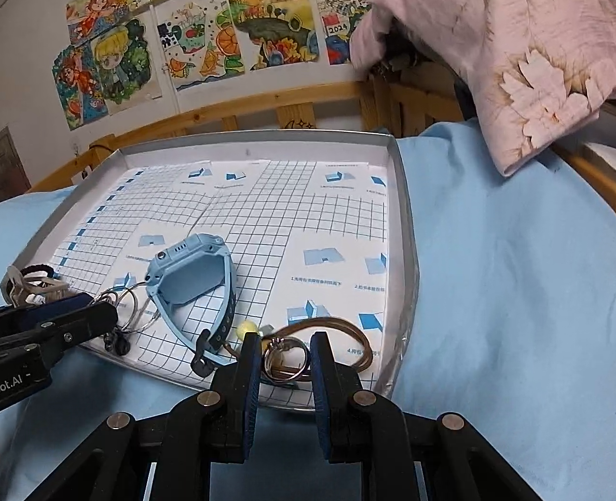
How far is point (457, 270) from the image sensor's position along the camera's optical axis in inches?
6.29

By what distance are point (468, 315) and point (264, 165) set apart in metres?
0.244

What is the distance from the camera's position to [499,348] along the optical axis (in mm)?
112

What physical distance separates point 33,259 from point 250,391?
31.0cm

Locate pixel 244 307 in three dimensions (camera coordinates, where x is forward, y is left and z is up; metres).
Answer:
(0.176, 0.039, -0.035)

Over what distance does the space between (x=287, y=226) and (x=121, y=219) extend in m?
0.173

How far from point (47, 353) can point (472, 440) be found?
6.49 inches

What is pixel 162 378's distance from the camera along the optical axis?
139 mm

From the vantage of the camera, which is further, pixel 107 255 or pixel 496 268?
pixel 107 255

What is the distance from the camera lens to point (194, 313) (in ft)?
0.568

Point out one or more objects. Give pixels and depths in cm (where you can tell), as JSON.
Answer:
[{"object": "blue sheet", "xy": [520, 303], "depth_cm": 12.2}, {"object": "small metal ring", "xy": [284, 356]}, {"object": "yellow-green bead", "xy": [246, 327]}, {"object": "brown cord", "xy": [347, 327]}]

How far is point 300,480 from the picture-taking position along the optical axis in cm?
9.6

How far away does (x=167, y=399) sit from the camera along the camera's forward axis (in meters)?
0.135

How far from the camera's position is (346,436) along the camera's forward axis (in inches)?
2.55

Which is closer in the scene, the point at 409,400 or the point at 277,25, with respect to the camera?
the point at 409,400

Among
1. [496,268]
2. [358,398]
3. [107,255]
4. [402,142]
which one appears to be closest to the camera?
[358,398]

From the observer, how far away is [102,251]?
0.227 m

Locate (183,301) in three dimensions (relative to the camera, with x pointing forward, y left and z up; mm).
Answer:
(172, 77, -32)
